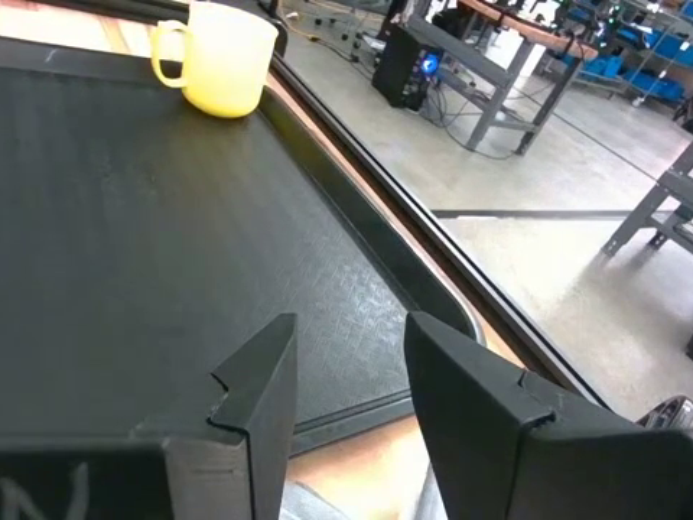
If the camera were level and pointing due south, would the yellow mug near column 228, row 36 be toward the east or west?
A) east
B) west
A
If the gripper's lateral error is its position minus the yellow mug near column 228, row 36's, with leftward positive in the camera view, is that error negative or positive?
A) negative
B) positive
A
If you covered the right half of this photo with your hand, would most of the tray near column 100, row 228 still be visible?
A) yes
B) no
A
